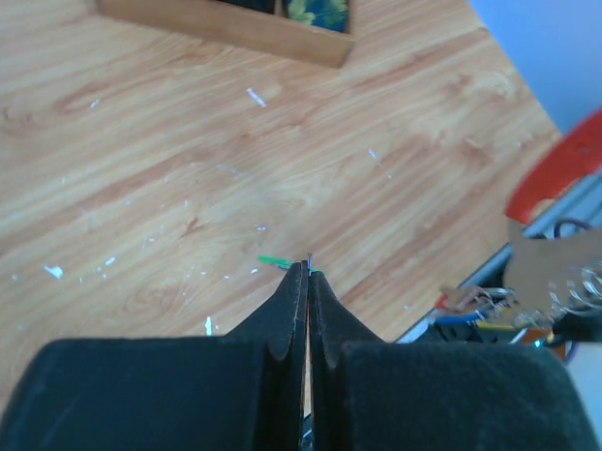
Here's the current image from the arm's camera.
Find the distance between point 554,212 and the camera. That's 490 mm.
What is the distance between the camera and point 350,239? Roughly 397 mm from the viewpoint.
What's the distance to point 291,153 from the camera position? 403 mm, roughly.
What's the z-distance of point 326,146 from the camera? Roughly 417 mm.
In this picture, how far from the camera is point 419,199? About 434 mm from the camera.
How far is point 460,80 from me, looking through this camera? 501 mm from the camera.
